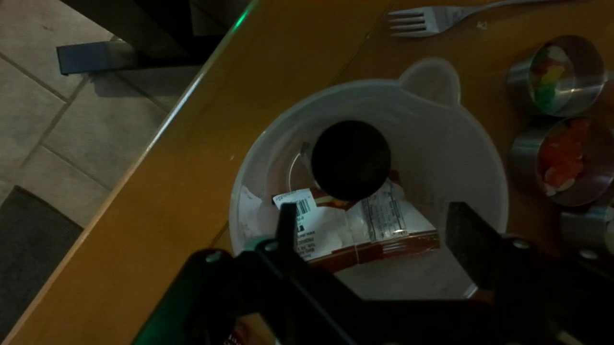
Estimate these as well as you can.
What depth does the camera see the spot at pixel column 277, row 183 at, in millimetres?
Around 274 millimetres

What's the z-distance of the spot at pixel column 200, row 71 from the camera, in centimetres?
Around 27.3 centimetres

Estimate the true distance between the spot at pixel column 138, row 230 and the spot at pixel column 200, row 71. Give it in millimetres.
Around 134 millimetres

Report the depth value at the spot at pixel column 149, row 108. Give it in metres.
Around 1.102 metres

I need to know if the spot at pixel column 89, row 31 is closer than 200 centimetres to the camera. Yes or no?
Yes

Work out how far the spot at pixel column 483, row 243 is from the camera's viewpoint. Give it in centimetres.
Around 13.1 centimetres

